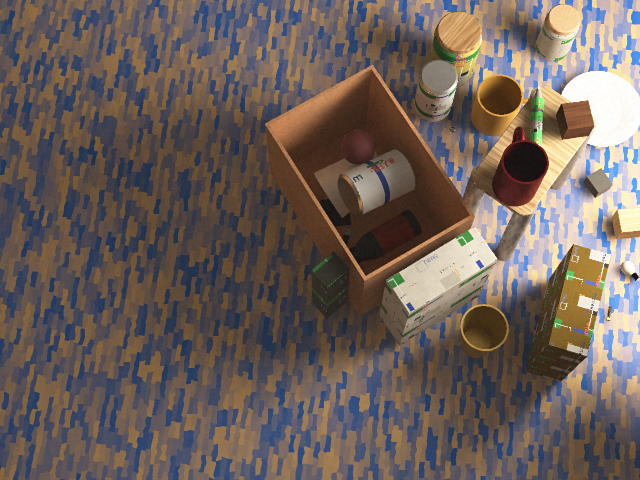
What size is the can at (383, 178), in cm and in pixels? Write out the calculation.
True size ≈ 12.5 cm
Edge pixels: (342, 198), (411, 165)
Size in pixels = sqrt((411 - 342)^2 + (198 - 165)^2) = 76 px
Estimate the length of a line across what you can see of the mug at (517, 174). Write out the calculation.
True size ≈ 10.6 cm
Edge pixels: (504, 203), (534, 142)
Size in pixels = sqrt((534 - 504)^2 + (203 - 142)^2) = 68 px
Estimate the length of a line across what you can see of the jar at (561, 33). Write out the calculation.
True size ≈ 5.7 cm
Edge pixels: (542, 27), (573, 38)
Size in pixels = sqrt((573 - 542)^2 + (38 - 27)^2) = 33 px
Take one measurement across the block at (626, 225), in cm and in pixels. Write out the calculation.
True size ≈ 4.8 cm
Edge pixels: (625, 209), (628, 237)
Size in pixels = sqrt((628 - 625)^2 + (237 - 209)^2) = 28 px
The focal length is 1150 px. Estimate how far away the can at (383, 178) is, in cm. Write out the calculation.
Depth = focal length * true size / size in pixels = 1150 * 12.5 / 76 = 189.1 cm
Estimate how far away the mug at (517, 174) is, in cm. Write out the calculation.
Depth = focal length * true size / size in pixels = 1150 * 10.6 / 68 = 179.3 cm
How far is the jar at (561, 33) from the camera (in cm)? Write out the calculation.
Depth = focal length * true size / size in pixels = 1150 * 5.7 / 33 = 198.6 cm
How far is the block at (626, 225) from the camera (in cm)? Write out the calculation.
Depth = focal length * true size / size in pixels = 1150 * 4.8 / 28 = 197.1 cm
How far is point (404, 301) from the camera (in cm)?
173.1
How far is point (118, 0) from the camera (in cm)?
213.6
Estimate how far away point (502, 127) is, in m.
2.016
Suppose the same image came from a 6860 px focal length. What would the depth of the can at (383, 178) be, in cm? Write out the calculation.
Depth = focal length * true size / size in pixels = 6860 * 12.5 / 76 = 1128.3 cm
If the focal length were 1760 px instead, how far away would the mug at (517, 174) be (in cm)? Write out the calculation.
Depth = focal length * true size / size in pixels = 1760 * 10.6 / 68 = 274.4 cm
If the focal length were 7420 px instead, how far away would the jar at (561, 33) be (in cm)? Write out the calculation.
Depth = focal length * true size / size in pixels = 7420 * 5.7 / 33 = 1281.6 cm
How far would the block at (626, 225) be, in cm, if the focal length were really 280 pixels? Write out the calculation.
Depth = focal length * true size / size in pixels = 280 * 4.8 / 28 = 48.0 cm
